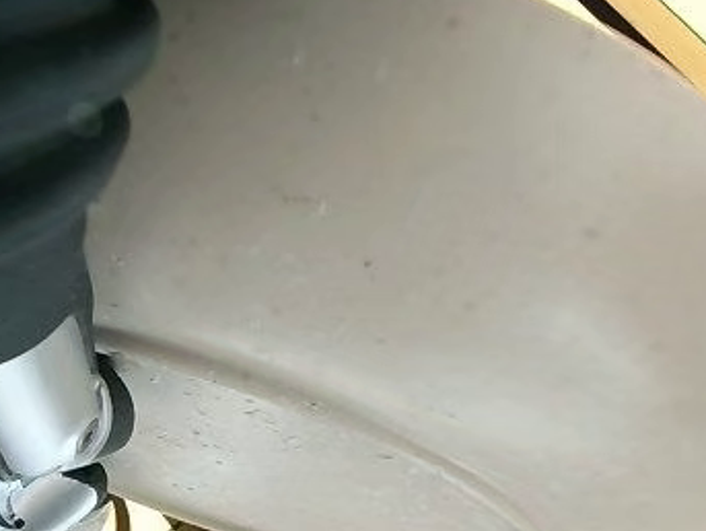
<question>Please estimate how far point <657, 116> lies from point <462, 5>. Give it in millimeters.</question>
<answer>33 mm.</answer>
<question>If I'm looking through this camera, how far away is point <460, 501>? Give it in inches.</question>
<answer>6.9 in.</answer>
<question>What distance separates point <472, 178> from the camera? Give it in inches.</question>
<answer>4.3 in.</answer>
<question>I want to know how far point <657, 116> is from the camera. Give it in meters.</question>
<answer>0.102 m.</answer>
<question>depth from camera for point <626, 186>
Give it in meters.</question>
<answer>0.111 m.</answer>
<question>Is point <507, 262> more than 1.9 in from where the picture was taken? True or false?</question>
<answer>True.</answer>
